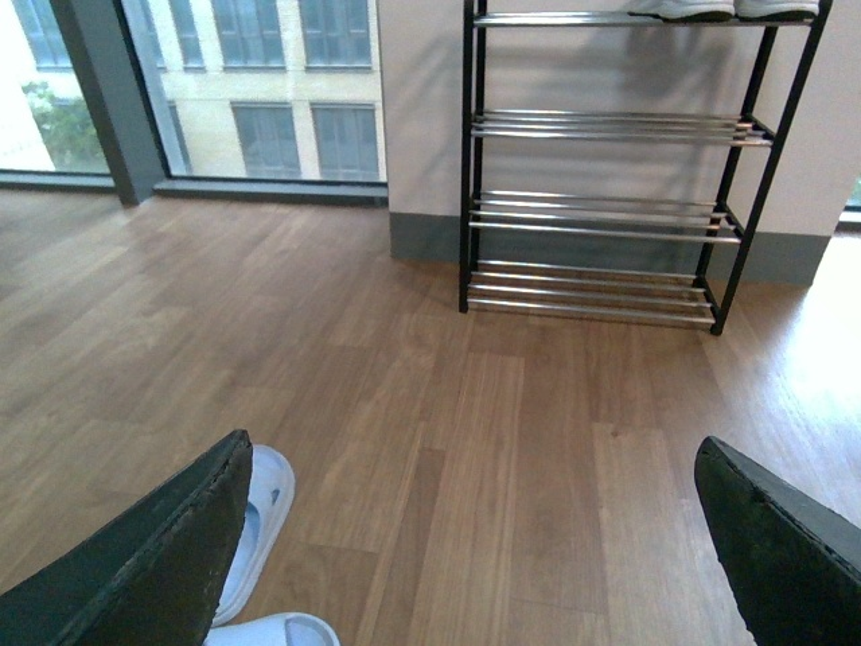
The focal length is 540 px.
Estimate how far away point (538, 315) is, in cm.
110.5
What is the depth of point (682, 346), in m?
1.006
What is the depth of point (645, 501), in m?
0.703
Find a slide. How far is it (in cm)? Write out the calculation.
Position in the image: (258, 517)
Opposite edges: (241, 609), (278, 452)
Size in pixels = √((278 - 241)² + (609 - 452)²) = 161 px
Actual size ≈ 21.0 cm
Distance = focal length × actual size / size in pixels = 540 × 21.0 / 161 = 70.4 cm
